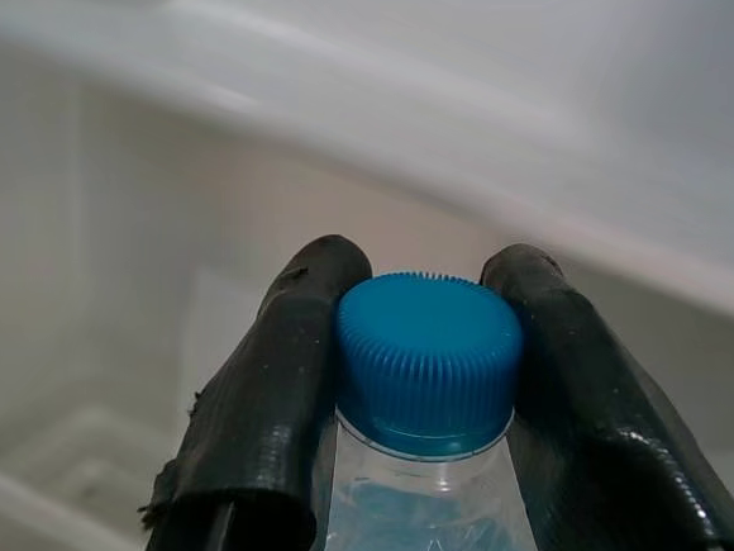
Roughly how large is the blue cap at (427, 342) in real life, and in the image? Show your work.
Actual size ≈ 2.9 cm
Edges: (413, 455), (437, 275)
Size in pixels = √((437 - 413)² + (455 - 275)²) = 182 px
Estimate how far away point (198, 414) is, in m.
0.060
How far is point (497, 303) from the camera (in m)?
0.080
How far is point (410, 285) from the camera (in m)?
0.084
